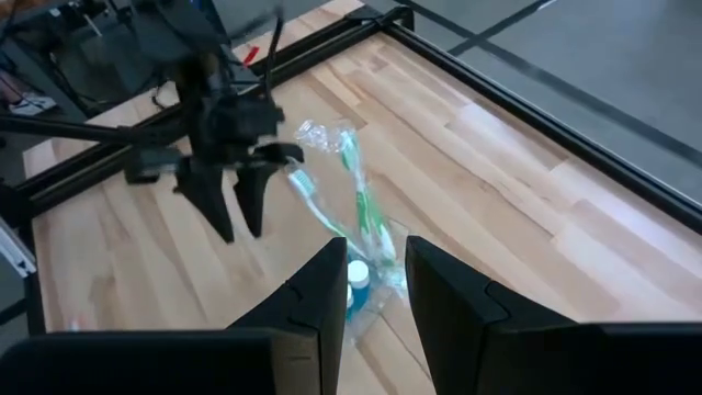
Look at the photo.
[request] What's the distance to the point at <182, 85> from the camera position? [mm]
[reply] ~350 millimetres
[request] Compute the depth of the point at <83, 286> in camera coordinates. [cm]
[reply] ~49.0 centimetres
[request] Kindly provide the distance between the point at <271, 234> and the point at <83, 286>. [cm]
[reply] ~27.0 centimetres
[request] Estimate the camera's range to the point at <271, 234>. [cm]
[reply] ~50.0 centimetres
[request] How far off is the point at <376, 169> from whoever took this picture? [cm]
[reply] ~54.1 centimetres
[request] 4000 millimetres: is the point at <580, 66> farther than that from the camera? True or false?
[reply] false
